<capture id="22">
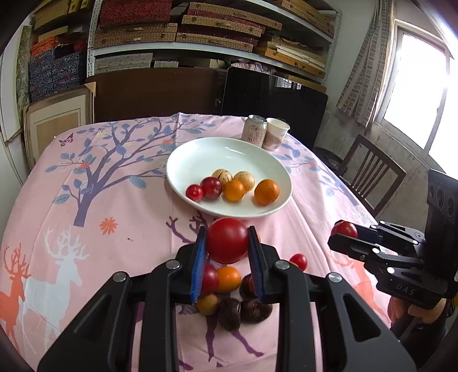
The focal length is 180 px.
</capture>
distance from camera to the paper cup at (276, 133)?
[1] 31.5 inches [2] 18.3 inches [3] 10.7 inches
[2]
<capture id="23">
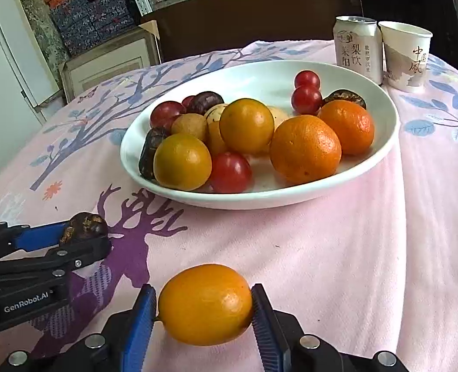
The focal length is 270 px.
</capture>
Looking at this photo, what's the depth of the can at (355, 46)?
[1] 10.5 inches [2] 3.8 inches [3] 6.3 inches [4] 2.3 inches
[1]
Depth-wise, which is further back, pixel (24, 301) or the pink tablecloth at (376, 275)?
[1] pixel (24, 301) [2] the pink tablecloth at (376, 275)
[2]
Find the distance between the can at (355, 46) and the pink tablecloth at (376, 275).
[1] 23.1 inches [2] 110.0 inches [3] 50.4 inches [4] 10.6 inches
[4]
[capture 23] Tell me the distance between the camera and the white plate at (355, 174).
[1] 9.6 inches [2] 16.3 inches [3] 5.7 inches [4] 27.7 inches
[3]
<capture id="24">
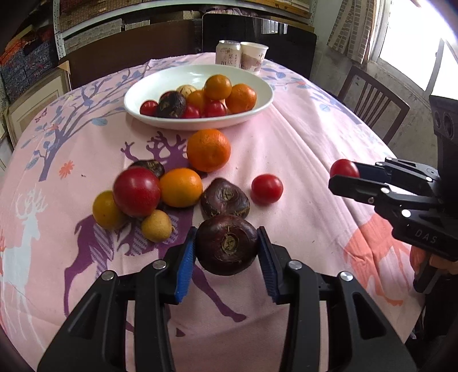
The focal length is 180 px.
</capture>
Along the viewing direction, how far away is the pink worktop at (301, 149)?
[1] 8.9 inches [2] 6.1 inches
[1]
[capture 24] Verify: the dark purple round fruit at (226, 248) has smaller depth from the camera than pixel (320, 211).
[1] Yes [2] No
[1]
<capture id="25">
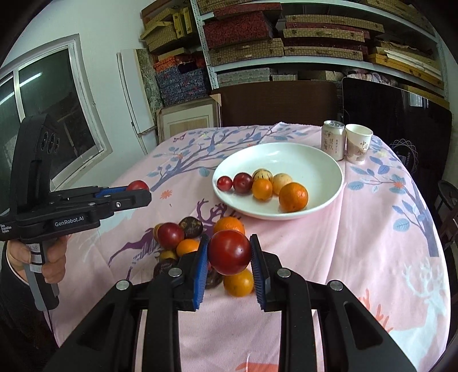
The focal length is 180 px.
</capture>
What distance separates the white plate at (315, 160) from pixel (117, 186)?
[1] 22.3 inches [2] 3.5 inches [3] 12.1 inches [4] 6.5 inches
[1]
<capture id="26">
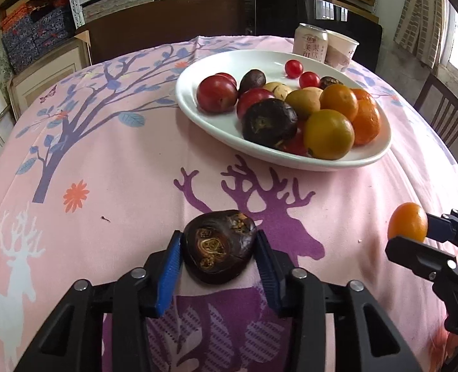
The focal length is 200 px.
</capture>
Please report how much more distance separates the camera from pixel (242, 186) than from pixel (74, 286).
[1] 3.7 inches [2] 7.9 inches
[1]
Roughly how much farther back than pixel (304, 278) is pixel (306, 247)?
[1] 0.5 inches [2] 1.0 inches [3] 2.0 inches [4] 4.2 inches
[3]
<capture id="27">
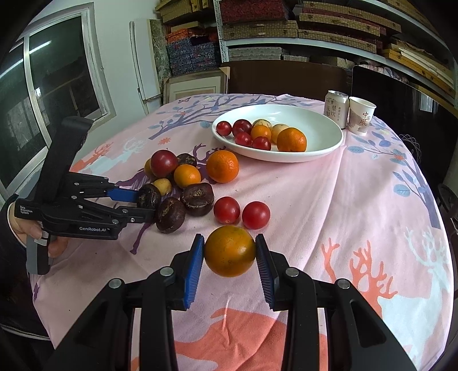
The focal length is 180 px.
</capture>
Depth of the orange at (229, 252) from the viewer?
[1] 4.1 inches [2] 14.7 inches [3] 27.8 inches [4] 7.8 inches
[1]
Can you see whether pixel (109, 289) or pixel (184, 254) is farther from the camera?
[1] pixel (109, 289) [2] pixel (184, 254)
[2]
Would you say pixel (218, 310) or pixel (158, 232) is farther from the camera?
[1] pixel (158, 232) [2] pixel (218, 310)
[1]
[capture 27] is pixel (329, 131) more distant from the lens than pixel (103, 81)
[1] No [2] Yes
[1]
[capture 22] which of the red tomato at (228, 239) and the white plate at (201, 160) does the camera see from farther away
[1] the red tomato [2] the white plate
[2]
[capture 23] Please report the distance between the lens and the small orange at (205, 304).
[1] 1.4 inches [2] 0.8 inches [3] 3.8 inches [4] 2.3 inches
[3]
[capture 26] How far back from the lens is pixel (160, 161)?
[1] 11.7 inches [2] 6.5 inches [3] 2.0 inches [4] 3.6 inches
[2]
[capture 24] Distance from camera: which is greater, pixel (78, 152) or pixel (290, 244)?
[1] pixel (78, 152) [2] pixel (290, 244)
[1]
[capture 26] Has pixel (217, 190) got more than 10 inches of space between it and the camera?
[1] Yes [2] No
[2]
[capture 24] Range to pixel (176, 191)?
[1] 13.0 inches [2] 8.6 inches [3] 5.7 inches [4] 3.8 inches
[3]
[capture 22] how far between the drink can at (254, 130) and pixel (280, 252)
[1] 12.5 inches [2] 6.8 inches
[1]
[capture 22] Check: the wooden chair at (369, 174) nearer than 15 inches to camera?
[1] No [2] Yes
[1]
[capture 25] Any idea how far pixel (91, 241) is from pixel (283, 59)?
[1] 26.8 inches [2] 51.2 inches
[2]
